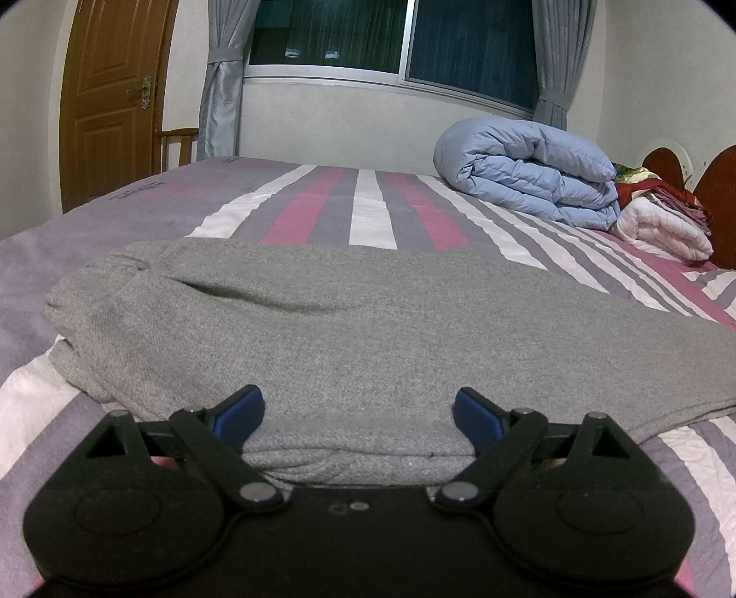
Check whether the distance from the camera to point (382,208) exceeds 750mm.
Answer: nope
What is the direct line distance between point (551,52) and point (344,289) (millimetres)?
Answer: ~1931mm
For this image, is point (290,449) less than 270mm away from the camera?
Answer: yep
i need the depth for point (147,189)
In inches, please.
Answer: 22.0in or so.
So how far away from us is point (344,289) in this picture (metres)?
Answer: Somewhere near 0.230m.
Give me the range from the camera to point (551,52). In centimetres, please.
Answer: Estimated at 125.3cm.
